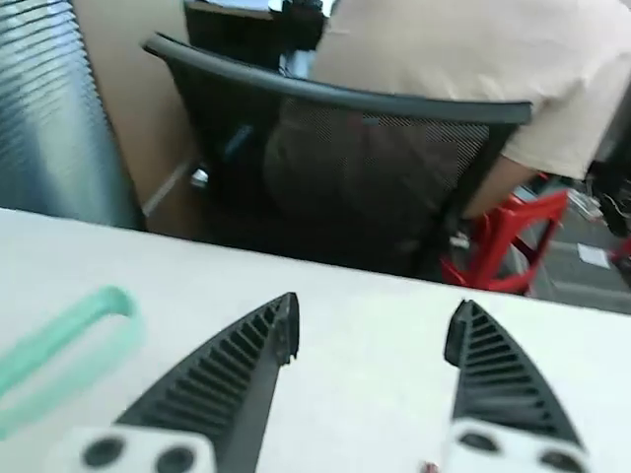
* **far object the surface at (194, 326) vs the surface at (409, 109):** the surface at (409, 109)
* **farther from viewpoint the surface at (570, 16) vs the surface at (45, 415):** the surface at (570, 16)
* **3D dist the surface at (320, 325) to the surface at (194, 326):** 12 cm
